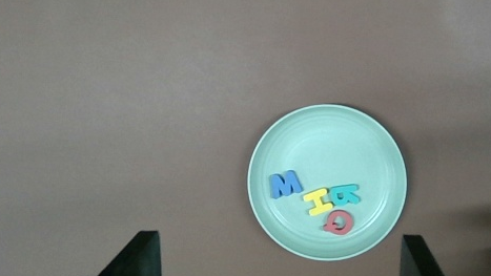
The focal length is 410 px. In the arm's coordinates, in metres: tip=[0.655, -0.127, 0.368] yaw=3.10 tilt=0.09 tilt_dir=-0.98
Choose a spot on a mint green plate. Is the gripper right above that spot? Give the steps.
Mint green plate: pixel (332, 144)
Spot straight below the gripper: (315, 145)
Gap right in the image: about 0.022 m
Gap up in the image: about 0.001 m
Image right, in the arm's axes = (cos(yaw), sin(yaw)) = (cos(3.10), sin(3.10)) = (-0.999, 0.042)
Image up, in the arm's axes = (-sin(yaw), cos(yaw)) = (-0.042, -0.999)
Move = gap right * image right + gap up * image up = 0.022 * (-0.999, 0.042) + 0.001 * (-0.042, -0.999) = (-0.022, 0.000) m
Goal = tip + move = (0.655, -0.127) + (-0.022, 0.000) = (0.633, -0.127) m
Length of the move = sqrt((-0.022)^2 + 0.000^2) = 0.022 m
Lined up (within 0.02 m)? 0.022 >= 0.02, so no
